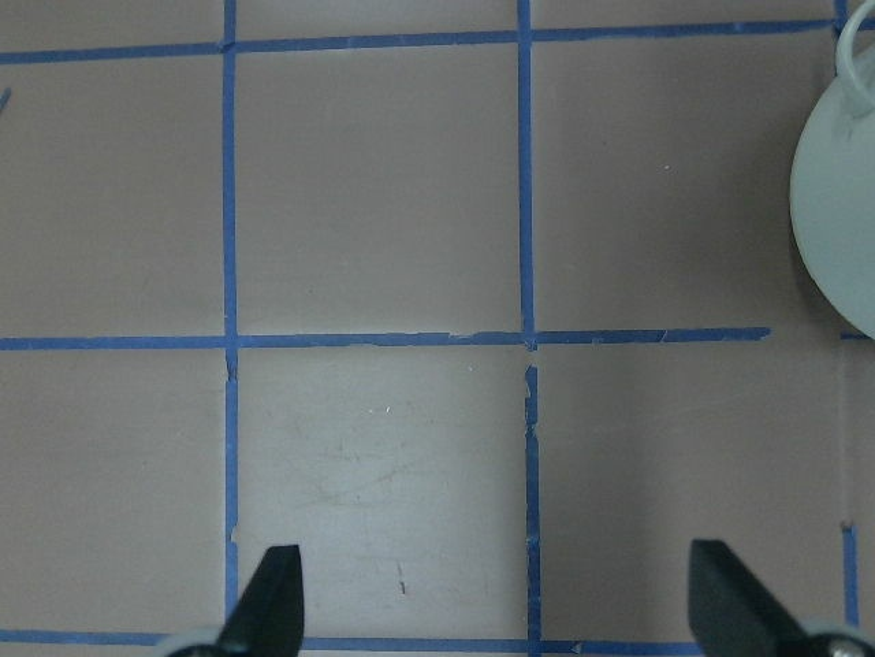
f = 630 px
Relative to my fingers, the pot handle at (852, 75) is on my right.
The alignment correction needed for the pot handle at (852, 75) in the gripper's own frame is 27.1 centimeters right and 20.3 centimeters up.
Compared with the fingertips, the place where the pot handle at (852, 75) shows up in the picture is higher.
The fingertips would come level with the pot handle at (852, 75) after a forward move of 29.4 centimeters.
